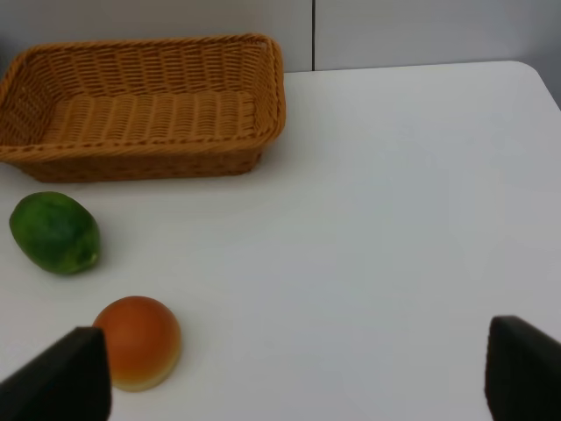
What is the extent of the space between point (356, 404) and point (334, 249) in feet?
0.470

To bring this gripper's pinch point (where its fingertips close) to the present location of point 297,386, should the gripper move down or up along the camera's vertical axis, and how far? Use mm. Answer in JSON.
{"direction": "down", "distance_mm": 100}

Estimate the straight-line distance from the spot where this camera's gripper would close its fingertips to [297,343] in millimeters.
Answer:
313

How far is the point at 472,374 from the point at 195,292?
0.757ft

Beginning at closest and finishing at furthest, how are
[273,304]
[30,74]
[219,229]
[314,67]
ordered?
[273,304] < [219,229] < [30,74] < [314,67]

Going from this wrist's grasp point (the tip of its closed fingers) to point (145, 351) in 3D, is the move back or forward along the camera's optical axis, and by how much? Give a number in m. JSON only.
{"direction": "forward", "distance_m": 0.255}

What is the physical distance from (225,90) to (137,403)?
15.45 inches

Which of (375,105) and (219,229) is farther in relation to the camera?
(375,105)

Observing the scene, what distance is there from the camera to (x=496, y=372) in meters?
0.114

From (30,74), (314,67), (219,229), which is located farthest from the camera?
(314,67)

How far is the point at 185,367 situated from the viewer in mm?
413

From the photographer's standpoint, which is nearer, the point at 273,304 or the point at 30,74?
the point at 273,304

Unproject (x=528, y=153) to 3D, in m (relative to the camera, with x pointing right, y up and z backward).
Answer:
(0.259, 0.061, -0.568)

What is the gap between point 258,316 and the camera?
441 millimetres

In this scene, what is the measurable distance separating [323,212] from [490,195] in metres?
0.165

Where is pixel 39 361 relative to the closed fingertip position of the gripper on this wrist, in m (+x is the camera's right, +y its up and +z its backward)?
(-0.047, 0.002, 0.021)

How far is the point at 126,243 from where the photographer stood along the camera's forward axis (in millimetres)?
497

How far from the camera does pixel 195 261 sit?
48.1 cm

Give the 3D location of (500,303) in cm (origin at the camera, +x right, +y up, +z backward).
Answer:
(18.0, -7.5, -44.6)

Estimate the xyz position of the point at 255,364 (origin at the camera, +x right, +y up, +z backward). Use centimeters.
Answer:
(-2.1, -11.7, -41.2)

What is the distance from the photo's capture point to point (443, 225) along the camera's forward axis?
1.652 ft

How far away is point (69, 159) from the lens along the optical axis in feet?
1.649

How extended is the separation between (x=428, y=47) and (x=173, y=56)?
30.9cm

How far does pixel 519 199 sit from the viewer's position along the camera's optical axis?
52.4 centimetres

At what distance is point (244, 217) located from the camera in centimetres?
51.6

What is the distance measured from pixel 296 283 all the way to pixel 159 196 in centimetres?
17.4

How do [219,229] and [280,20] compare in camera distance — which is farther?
[280,20]
